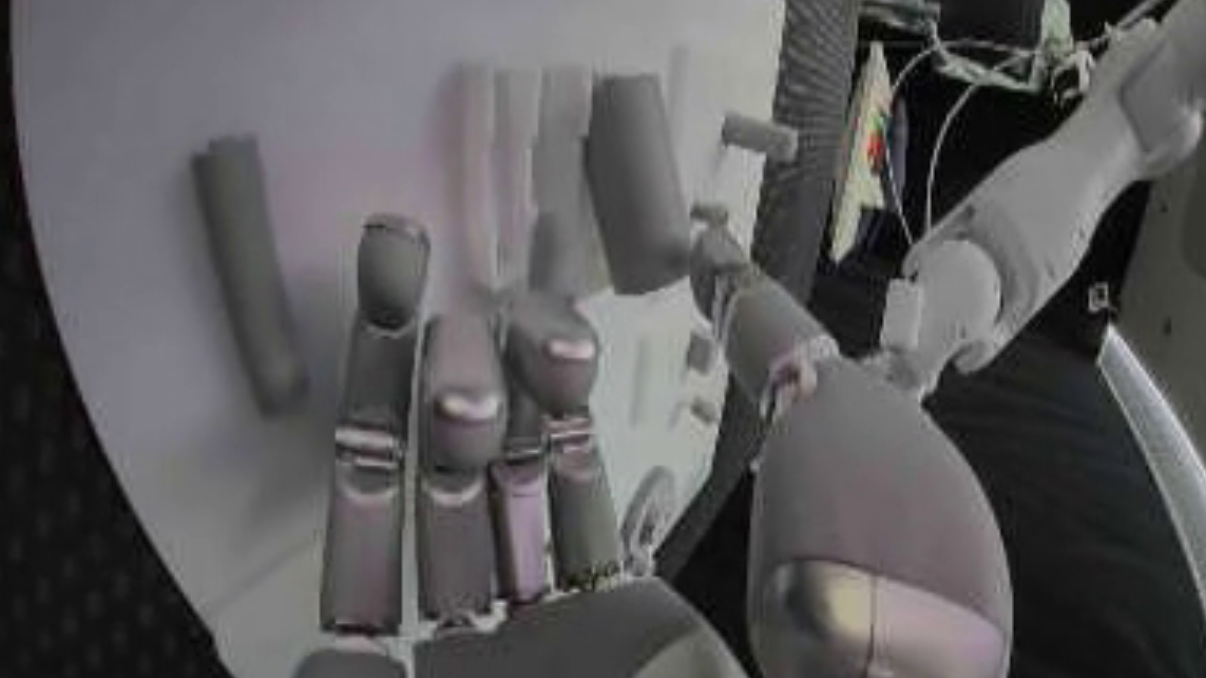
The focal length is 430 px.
Tell me the width of the grey cylinder located at (x=631, y=163) in the real world. (Unit: metres)
about 0.032 m

Camera distance of the grey cylinder located at (x=631, y=163) (metres)?
about 0.139 m

